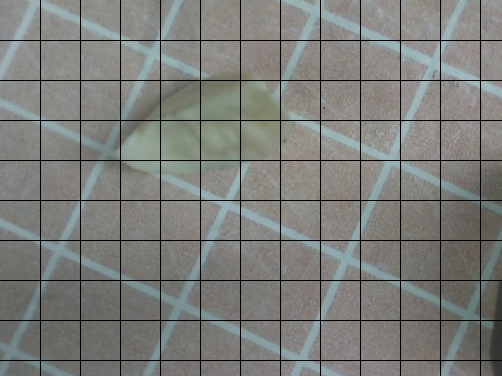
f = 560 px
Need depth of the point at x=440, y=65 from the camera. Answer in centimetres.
20.1 cm
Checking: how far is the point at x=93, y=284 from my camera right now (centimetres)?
20.9 cm
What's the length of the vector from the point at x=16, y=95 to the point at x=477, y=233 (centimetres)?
17.5 cm
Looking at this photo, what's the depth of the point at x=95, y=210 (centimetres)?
21.1 cm
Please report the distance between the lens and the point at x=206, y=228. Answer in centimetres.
20.6 cm
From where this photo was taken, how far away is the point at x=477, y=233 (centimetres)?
19.5 cm
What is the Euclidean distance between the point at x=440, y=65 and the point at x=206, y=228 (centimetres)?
10.5 cm
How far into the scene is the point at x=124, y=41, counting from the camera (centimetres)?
21.4 cm
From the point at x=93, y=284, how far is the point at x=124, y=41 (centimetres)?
9.0 cm
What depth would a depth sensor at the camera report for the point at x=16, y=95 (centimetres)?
21.7 cm
